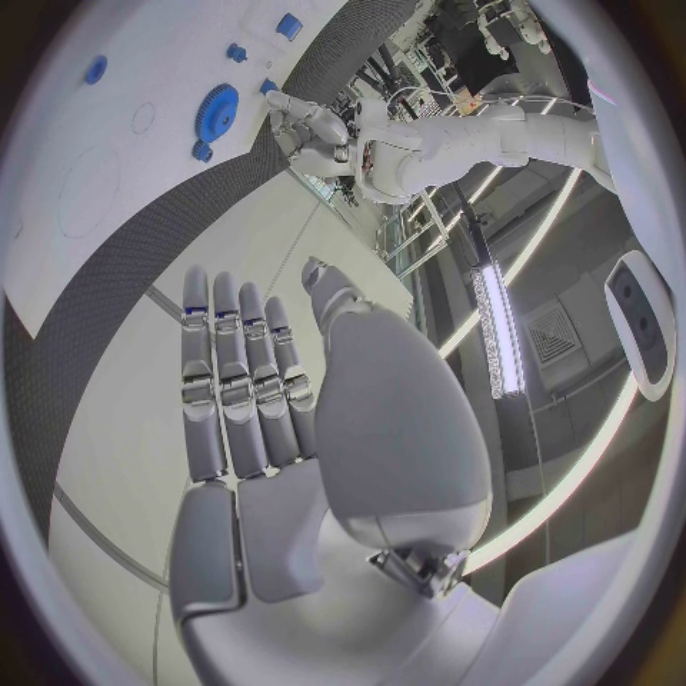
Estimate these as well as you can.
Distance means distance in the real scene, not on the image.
How far are pixel column 243, row 150 and pixel column 162, row 368 from each other?
Answer: Just about 93.7 cm.
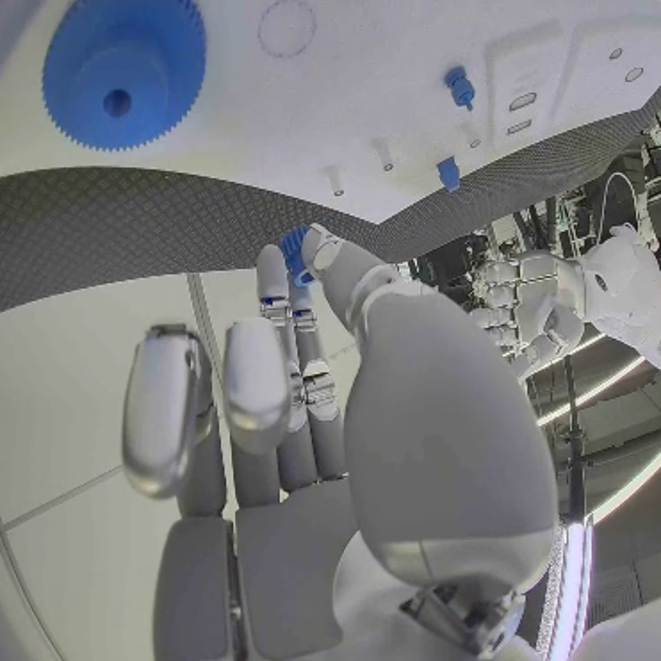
How far are pixel column 497, row 180 and pixel column 227, row 179 from each other?
Answer: Just about 35.5 cm.
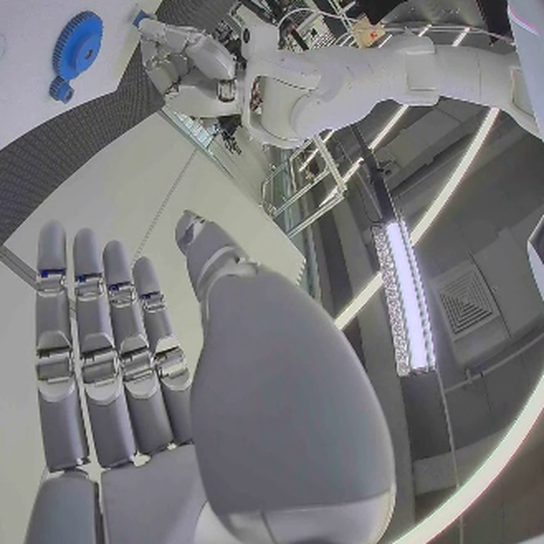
How far are pixel column 123, row 181 and pixel column 364, row 313 from each other?
Answer: Just about 251.1 cm.
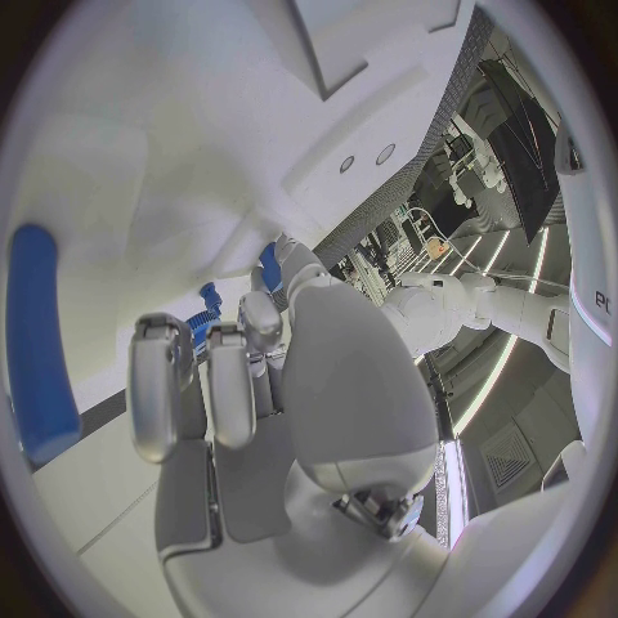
How far are pixel column 207, row 245 and pixel column 204, row 232 from each other?
Answer: Just about 1.0 cm.
